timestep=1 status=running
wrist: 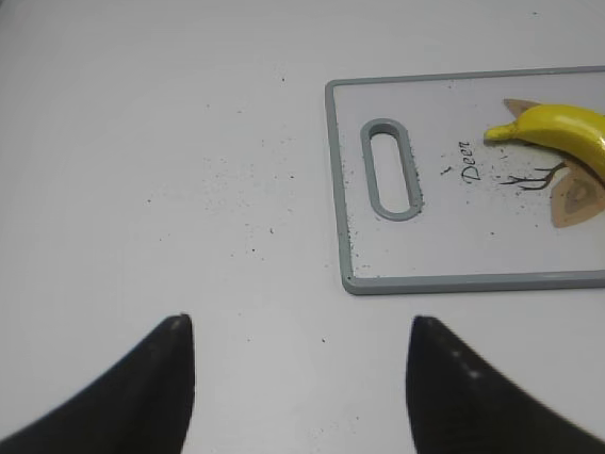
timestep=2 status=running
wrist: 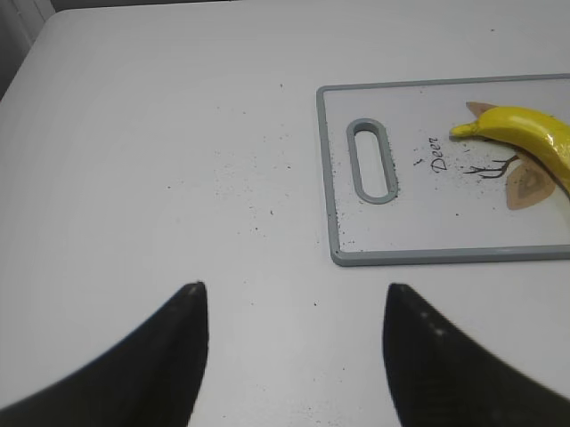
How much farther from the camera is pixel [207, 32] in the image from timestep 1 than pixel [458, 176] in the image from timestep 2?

0.144 meters

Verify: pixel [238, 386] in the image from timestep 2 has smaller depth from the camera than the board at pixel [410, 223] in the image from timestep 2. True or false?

true

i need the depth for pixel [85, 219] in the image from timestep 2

0.410 meters

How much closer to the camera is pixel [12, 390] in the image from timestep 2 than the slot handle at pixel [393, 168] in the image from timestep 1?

0.117 meters

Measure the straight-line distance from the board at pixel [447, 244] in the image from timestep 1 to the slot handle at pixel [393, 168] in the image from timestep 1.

0.085 meters

